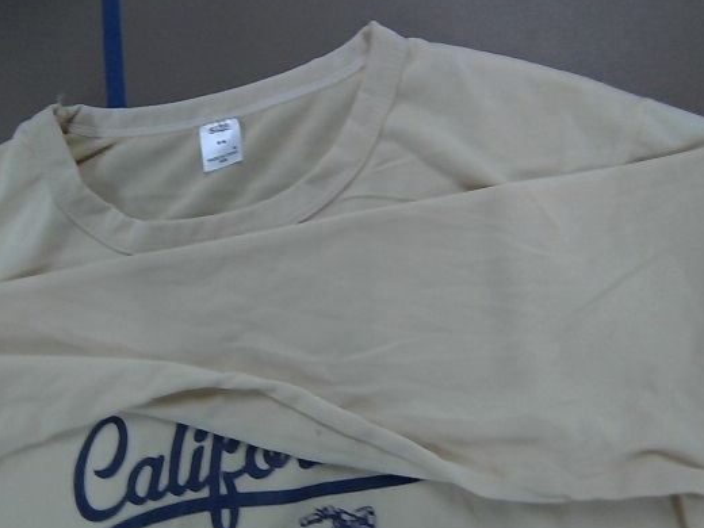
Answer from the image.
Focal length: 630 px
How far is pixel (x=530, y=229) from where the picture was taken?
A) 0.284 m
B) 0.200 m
A)
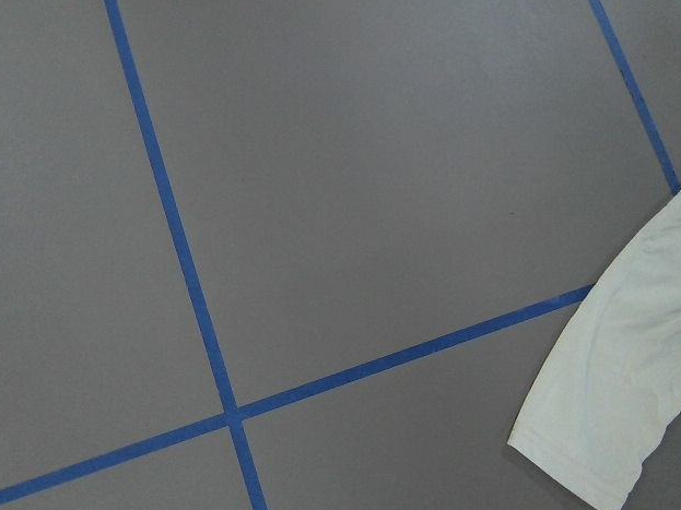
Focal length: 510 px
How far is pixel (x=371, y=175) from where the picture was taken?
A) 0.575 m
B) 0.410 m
B)
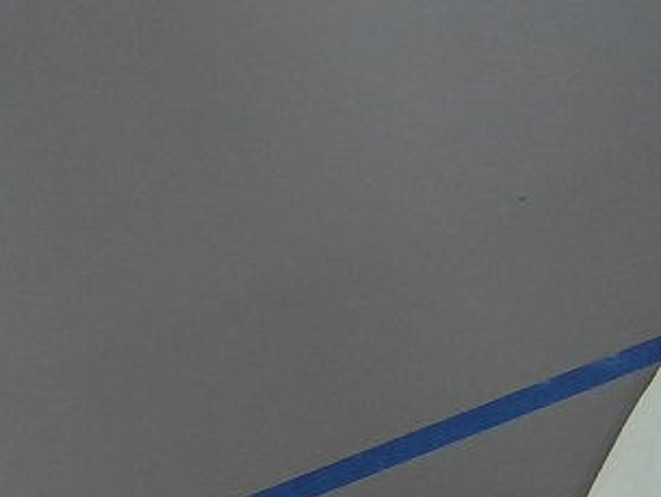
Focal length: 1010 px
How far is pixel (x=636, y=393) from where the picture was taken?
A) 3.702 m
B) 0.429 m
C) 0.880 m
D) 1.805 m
B)
